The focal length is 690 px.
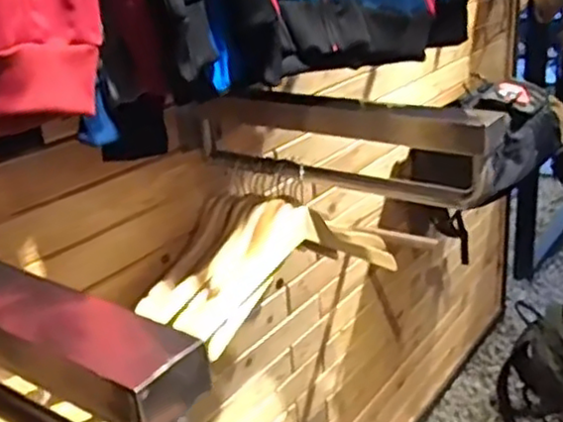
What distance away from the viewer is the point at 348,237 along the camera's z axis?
1126 mm

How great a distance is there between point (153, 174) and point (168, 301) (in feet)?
0.631

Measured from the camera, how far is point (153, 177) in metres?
1.049

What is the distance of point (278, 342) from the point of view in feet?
4.549

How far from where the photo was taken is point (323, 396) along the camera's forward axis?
1.585 meters

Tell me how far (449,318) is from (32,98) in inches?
68.18

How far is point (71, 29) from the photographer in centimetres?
62.2

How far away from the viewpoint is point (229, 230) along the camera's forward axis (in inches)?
41.86

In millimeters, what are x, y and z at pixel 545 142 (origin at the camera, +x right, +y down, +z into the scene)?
(657, -171, 1686)

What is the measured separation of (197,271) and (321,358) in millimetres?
610

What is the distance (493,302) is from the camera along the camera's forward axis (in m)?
2.418

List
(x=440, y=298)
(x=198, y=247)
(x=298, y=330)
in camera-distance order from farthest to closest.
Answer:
(x=440, y=298)
(x=298, y=330)
(x=198, y=247)

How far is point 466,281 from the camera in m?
2.161

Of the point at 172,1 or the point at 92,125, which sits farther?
the point at 92,125

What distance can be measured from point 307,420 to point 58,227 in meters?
0.813

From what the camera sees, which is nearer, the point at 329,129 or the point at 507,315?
the point at 329,129

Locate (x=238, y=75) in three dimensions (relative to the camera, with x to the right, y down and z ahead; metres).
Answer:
(-0.047, -0.148, 0.758)

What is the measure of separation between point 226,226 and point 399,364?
102.4 centimetres

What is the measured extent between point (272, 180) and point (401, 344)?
1.025 meters

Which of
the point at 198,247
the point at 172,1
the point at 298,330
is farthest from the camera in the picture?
the point at 298,330

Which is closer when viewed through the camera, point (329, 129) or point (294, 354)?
point (329, 129)

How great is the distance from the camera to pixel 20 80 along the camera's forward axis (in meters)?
0.592

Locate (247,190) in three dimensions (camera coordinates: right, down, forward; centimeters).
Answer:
(-5.4, -3.2, 108.9)
